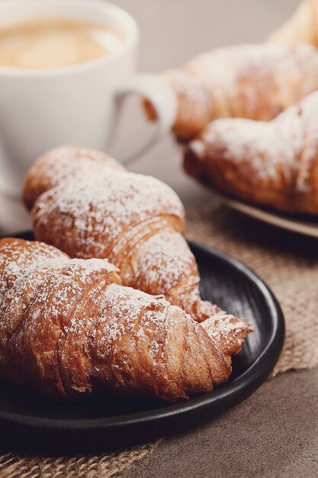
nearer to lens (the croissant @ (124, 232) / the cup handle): the croissant
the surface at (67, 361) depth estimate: 41.6 cm
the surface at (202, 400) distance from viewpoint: 40.9 cm
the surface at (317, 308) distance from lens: 51.2 cm
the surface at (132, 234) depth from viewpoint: 46.9 cm
